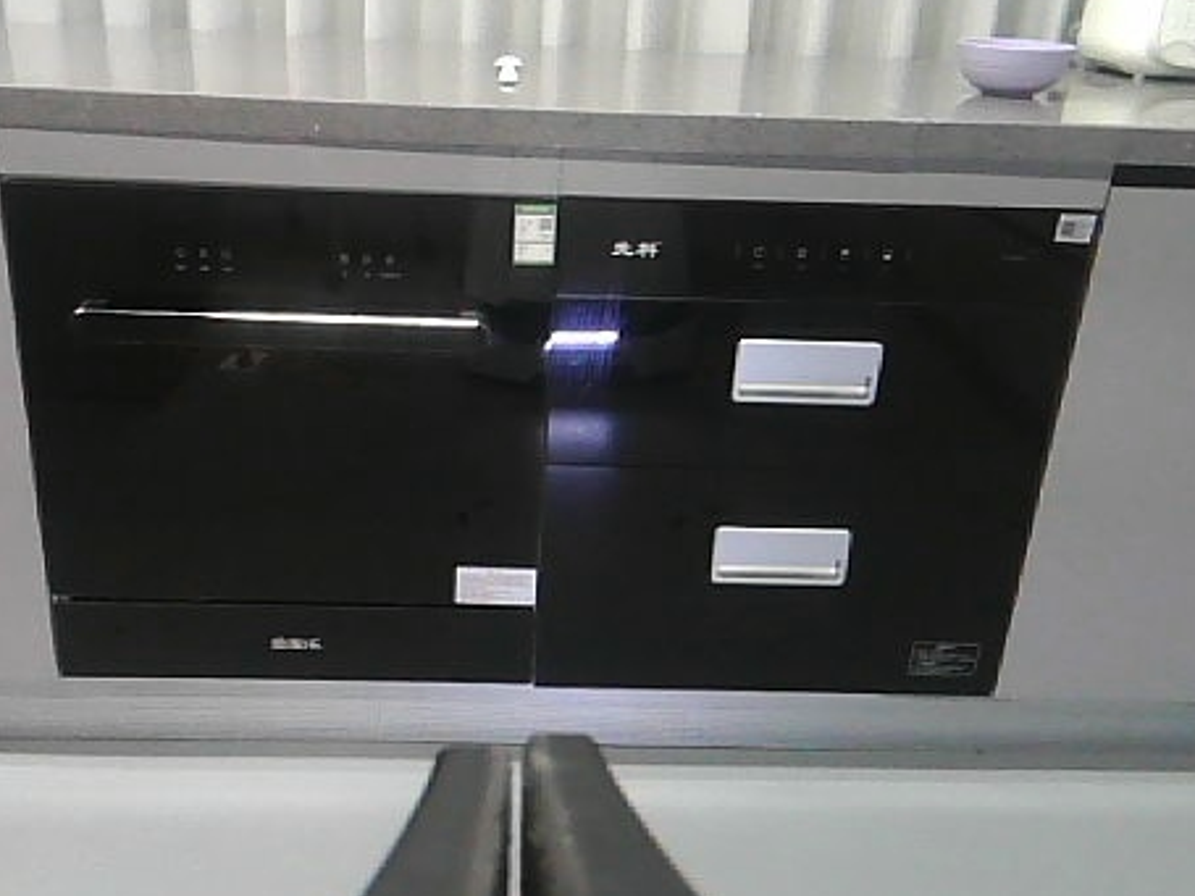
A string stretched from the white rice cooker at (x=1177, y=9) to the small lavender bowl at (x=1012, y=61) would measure 0.38m.
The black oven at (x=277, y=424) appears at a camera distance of 1.49m.
